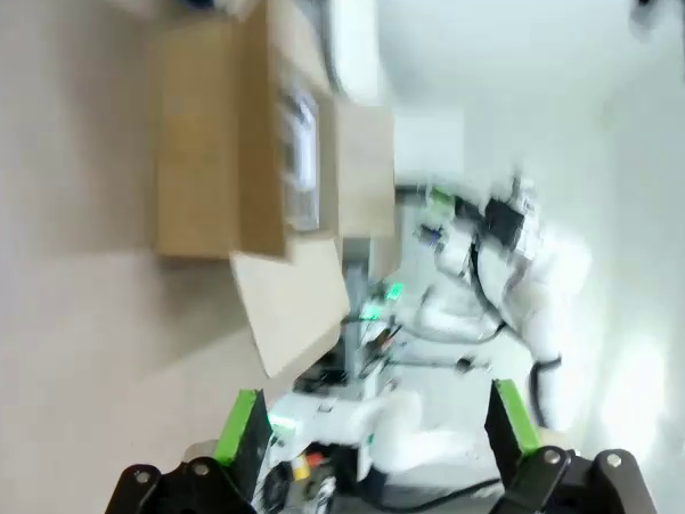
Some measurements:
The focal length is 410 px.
Input: What distance separates the point at (275, 99) from the camera? Give it in cm.
Output: Its depth is about 34.6 cm.
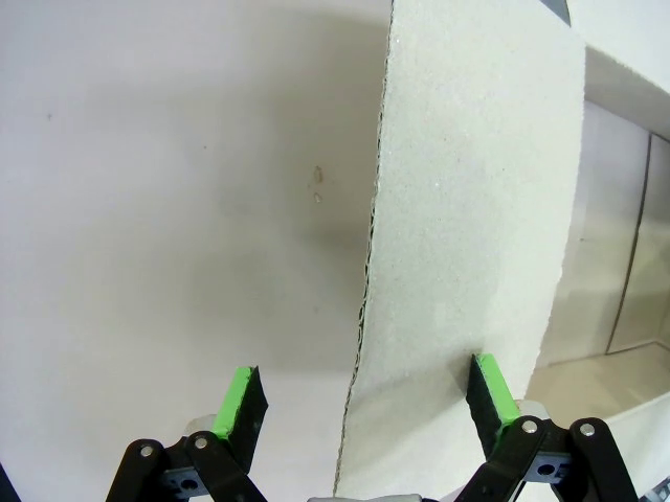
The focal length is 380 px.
Input: What distance separates the point at (142, 408) from the camera? Give it in cm.
Output: Its depth is about 25.7 cm.
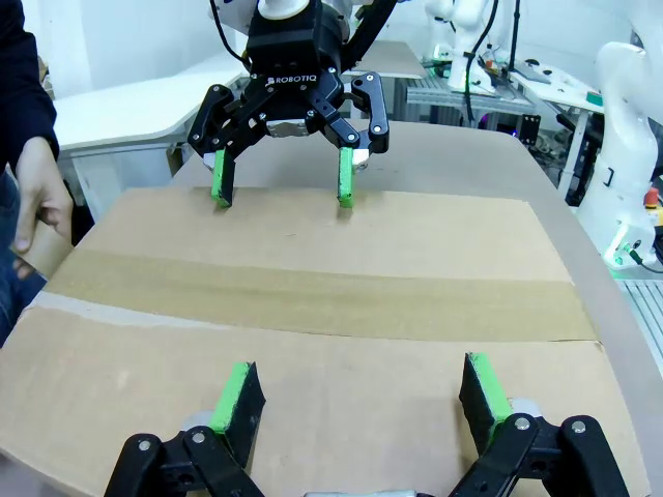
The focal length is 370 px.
Input: What distance separates the point at (135, 166) from the camera? Give it in cm.
Output: Its depth is about 176.5 cm.
